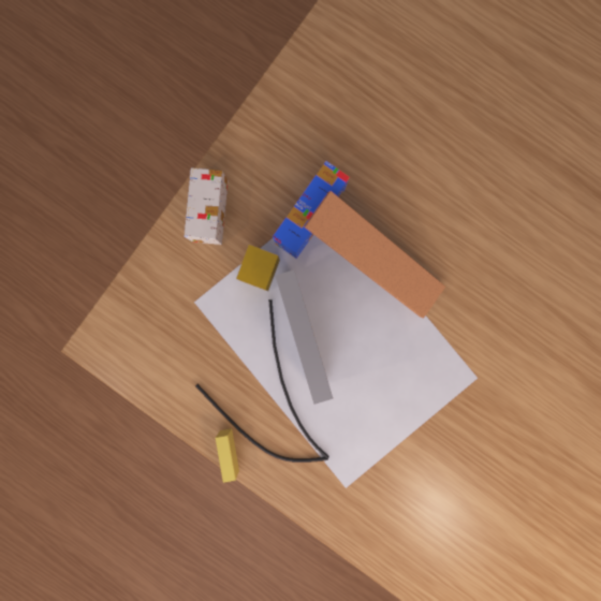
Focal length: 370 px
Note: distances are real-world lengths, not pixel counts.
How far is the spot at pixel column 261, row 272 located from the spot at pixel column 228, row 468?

29.3 cm

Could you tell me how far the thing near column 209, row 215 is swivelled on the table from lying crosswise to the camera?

85 degrees

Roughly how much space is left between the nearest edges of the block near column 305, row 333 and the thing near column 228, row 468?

14.0 cm

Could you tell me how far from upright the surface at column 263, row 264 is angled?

90 degrees

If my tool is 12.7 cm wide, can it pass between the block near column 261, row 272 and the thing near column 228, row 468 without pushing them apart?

yes

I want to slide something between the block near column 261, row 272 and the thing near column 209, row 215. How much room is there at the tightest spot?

5.0 cm

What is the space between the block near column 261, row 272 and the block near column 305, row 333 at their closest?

1.1 cm

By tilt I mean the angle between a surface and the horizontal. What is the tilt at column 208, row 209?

0 degrees

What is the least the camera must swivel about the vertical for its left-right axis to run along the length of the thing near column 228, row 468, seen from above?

80 degrees

